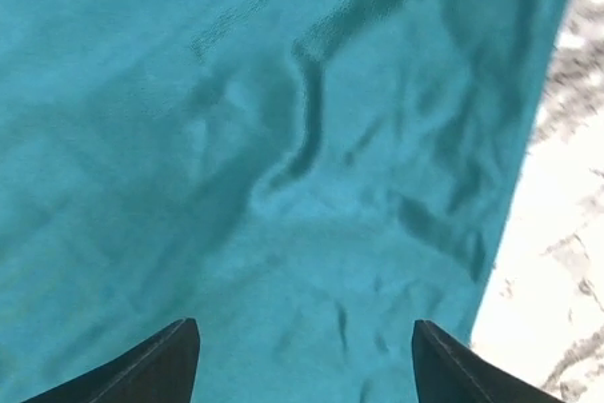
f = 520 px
The left/right gap between the gripper fingers and the cloth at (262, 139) measures two centimetres left.
The approach depth from the fingertips to the cloth is about eleven centimetres.
